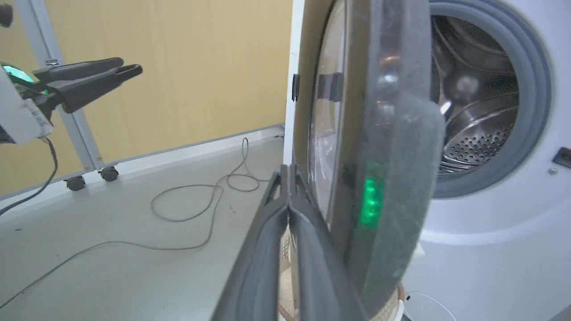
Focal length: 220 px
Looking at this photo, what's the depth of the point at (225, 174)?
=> That's 1.01 meters.
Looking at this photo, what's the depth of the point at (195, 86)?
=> That's 0.99 meters.
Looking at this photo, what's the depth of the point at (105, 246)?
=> That's 0.65 meters.
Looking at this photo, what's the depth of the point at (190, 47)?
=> That's 0.91 meters.
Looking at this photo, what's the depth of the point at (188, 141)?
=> That's 1.08 meters.
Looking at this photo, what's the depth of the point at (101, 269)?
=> That's 0.58 meters.
